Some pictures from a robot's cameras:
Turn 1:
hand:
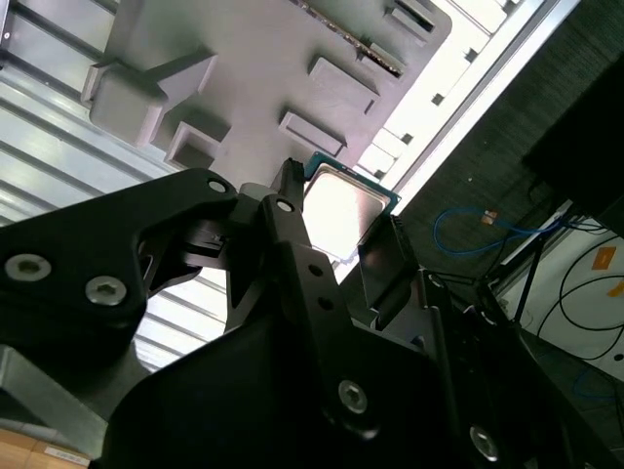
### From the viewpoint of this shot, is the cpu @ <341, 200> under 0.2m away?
Yes

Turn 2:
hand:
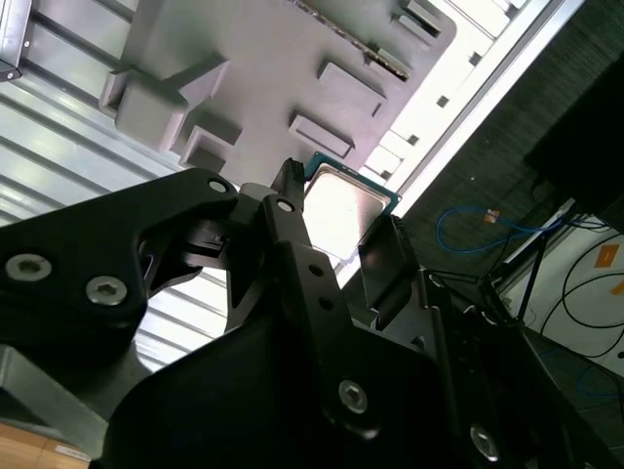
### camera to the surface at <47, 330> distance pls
0.061m

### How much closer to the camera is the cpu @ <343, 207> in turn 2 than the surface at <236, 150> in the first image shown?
0.182m

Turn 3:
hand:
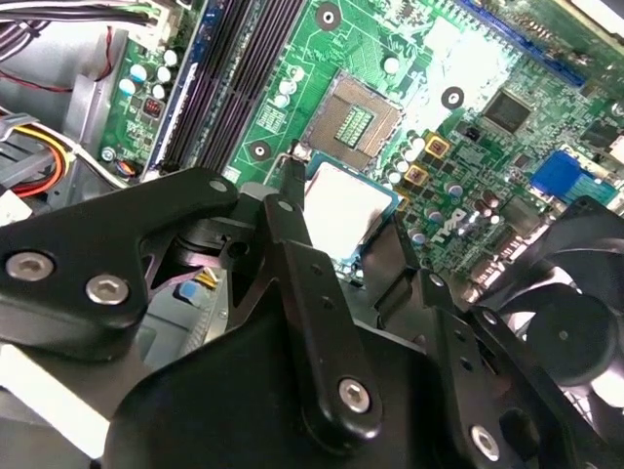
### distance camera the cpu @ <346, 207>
0.148m

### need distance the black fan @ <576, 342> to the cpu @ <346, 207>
0.101m

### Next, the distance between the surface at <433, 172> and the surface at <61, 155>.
0.198m

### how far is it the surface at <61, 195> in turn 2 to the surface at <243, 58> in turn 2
0.229m

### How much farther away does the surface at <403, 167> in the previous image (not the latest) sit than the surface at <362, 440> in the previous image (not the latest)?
0.299m

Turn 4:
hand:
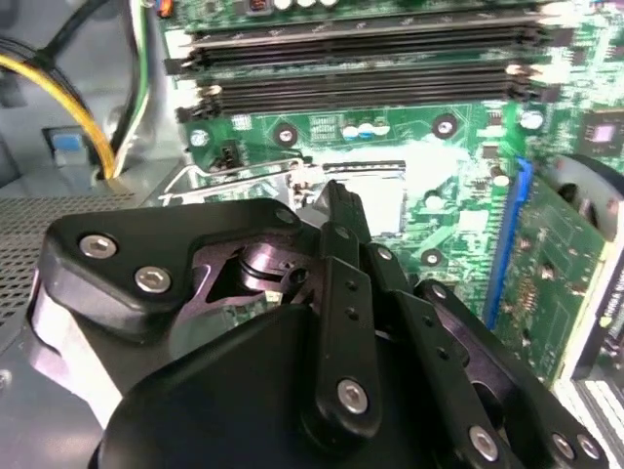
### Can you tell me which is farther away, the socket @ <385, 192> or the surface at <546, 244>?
The socket @ <385, 192>

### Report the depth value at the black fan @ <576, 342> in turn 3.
0.144m

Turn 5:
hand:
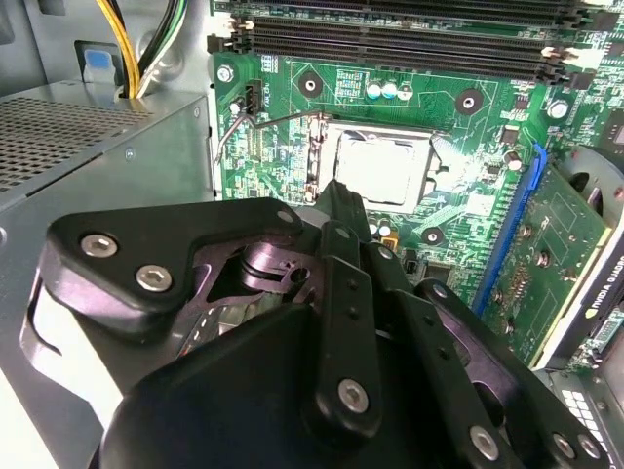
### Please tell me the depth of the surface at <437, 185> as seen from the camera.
0.203m

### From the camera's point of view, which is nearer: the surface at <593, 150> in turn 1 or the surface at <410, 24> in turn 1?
The surface at <410, 24> in turn 1

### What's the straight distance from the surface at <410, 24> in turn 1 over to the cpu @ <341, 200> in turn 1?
0.187m

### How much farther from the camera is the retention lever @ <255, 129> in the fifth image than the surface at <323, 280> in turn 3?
0.121m

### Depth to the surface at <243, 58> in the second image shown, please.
0.306m

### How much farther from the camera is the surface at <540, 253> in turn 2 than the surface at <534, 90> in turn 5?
0.989m

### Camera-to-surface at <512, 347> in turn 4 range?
0.201m

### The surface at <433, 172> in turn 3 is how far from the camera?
0.219m

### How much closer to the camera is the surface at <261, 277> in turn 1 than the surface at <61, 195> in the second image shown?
0.281m

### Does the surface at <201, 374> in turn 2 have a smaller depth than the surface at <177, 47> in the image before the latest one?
Yes

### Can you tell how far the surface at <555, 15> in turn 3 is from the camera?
0.126m

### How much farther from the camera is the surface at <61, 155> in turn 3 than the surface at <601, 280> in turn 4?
0.061m

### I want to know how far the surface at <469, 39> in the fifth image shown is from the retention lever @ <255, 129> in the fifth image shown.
0.109m

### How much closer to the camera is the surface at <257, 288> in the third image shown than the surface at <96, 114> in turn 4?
0.101m

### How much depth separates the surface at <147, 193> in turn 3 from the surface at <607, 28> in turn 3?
0.030m

